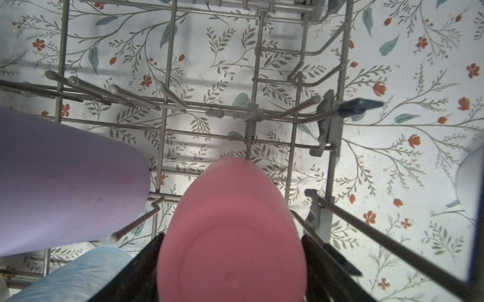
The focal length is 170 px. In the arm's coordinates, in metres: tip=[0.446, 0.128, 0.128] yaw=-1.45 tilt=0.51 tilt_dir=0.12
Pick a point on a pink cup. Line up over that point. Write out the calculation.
Pink cup: at (233, 235)
Spot straight below the gripper: (231, 243)
Offset right in the picture ~ 0.000 m
Offset up in the picture ~ 0.019 m
Picture right, in the arm's axes = (cos(yaw), sin(yaw)) = (cos(-1.45), sin(-1.45)) = (0.121, -0.993)
Picture up, in the arm's axes = (-sin(yaw), cos(yaw)) = (0.993, 0.121)
Move = offset right * picture right + offset up * picture up = 0.000 * (0.121, -0.993) + 0.019 * (0.993, 0.121) = (0.019, 0.002) m
Target = tip + move = (0.446, 0.128) + (0.019, 0.002) = (0.465, 0.130) m
Length of the move = sqrt(0.019**2 + 0.002**2) = 0.019 m
Lined up before moving (within 0.02 m)? 0.019 < 0.02, so yes
